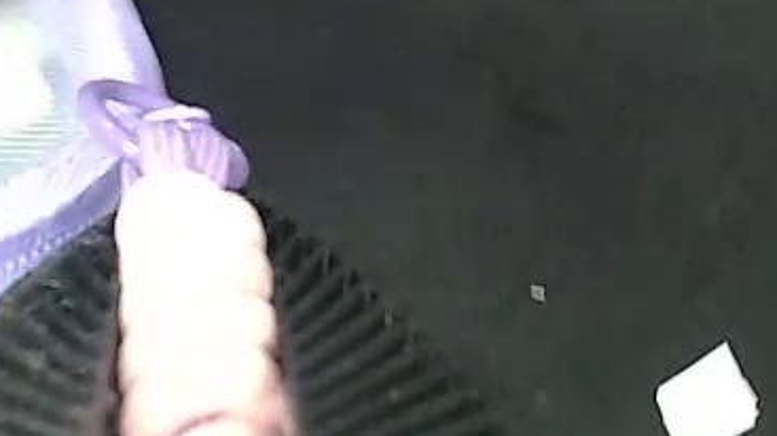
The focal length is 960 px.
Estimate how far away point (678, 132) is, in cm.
24.6
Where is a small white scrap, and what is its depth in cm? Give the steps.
Position in the image: (708, 403)
Edges: (662, 426), (747, 381)
Span in pixels = sqrt((747 - 662)^2 + (426 - 381)^2) = 96 px
Real span: about 2.6 cm
Distance = focal length * real span / span in pixels = 960 * 2.6 / 96 = 26.0 cm
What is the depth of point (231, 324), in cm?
10.9
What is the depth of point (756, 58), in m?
0.246
